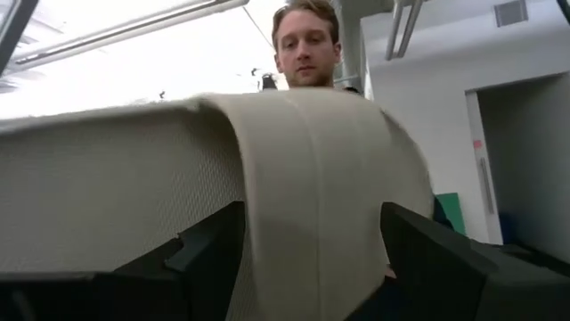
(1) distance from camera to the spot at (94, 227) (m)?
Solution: Roughly 0.121 m from the viewpoint.
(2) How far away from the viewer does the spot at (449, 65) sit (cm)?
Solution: Depth: 299.0 cm.
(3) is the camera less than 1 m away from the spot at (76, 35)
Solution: Nope.
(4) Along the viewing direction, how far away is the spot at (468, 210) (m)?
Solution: The depth is 3.017 m.
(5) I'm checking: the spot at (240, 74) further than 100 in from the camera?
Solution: Yep.
